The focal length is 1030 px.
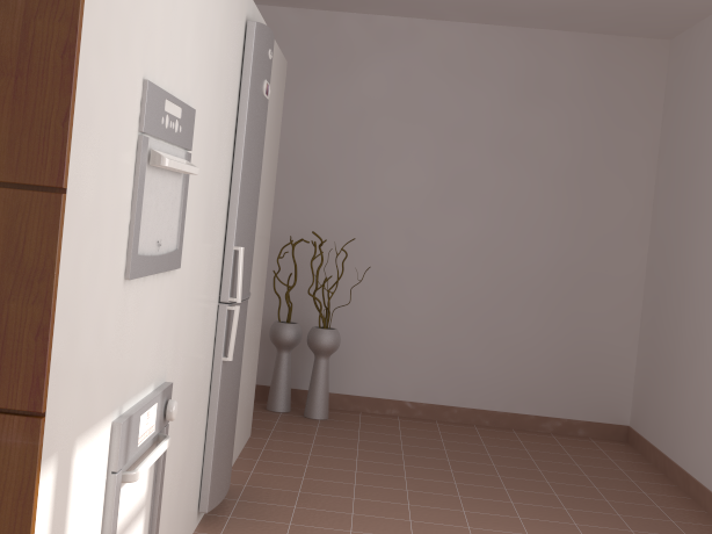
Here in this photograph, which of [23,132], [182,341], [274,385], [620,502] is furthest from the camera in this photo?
[274,385]

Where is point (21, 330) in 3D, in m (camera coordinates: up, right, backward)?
(-0.11, -0.59, -1.80)

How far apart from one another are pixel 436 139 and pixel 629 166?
3.93ft

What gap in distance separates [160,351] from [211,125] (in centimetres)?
82

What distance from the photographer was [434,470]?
5.17 metres

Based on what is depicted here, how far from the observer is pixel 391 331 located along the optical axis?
6.52 m

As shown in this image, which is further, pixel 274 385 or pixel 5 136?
pixel 274 385

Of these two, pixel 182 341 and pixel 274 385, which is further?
pixel 274 385

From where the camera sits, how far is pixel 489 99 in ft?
21.1

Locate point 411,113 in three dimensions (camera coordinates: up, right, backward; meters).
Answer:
(0.97, 0.34, -6.46)

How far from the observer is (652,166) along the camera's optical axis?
644 centimetres

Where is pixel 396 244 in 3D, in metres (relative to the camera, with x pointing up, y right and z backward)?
(0.14, 0.25, -6.50)

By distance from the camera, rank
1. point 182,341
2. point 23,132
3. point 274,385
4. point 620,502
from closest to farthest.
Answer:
point 23,132 < point 182,341 < point 620,502 < point 274,385

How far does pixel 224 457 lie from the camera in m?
3.99

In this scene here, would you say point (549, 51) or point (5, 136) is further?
point (549, 51)

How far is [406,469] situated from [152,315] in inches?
108

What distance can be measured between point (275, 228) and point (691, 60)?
8.71 feet

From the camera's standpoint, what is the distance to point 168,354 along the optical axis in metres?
2.94

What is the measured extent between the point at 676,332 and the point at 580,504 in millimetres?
1362

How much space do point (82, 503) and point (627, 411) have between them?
4.93m

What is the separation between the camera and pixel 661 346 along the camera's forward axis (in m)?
5.99

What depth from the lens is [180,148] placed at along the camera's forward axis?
2790 millimetres

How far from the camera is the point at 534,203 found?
255 inches
